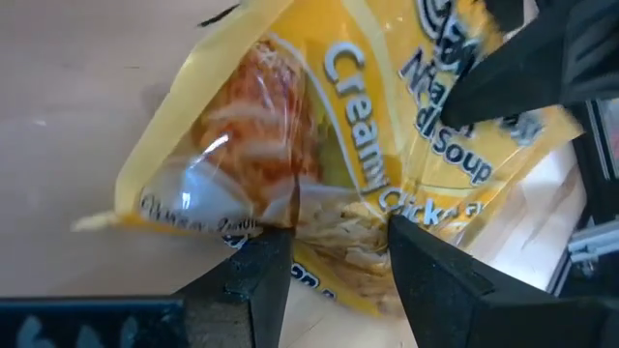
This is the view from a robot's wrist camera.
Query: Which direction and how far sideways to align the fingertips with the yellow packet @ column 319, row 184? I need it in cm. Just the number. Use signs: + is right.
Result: -0.8
